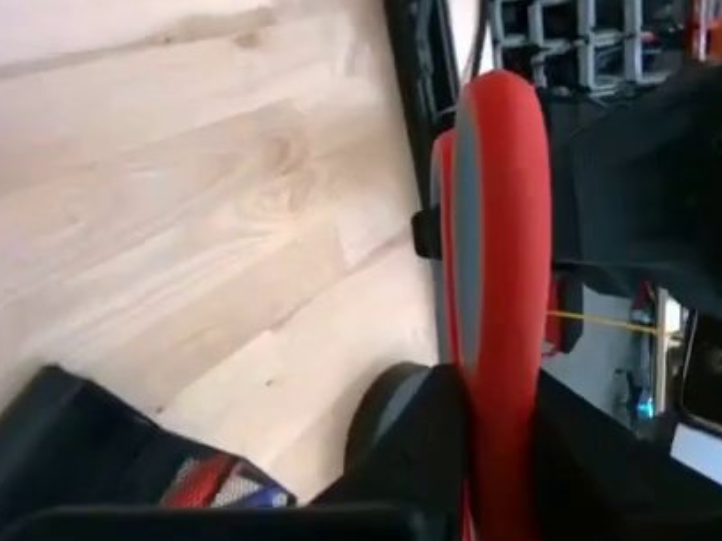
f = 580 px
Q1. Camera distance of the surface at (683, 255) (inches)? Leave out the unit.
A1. 5.0

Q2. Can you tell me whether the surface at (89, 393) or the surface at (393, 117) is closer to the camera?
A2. surface at (89, 393)

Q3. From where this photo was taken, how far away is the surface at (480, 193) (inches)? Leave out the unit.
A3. 3.0

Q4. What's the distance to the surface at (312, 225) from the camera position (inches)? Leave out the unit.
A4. 17.1

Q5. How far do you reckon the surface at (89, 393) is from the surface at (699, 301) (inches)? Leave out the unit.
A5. 11.6

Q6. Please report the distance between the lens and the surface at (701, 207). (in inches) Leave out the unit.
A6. 5.0

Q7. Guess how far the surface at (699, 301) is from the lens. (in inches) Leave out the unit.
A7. 5.2

